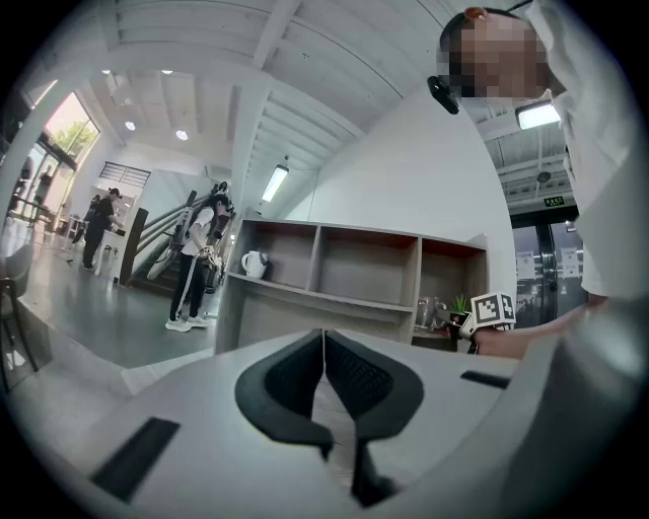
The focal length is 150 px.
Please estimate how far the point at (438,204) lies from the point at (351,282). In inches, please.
approx. 24.6 inches
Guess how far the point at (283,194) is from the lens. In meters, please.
approx. 3.209 meters
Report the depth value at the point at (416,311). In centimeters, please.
approx. 37.0 centimeters
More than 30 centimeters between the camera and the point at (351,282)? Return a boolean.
true
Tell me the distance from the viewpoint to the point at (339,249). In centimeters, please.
approx. 57.5 centimeters
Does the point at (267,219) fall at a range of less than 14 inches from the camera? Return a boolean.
false
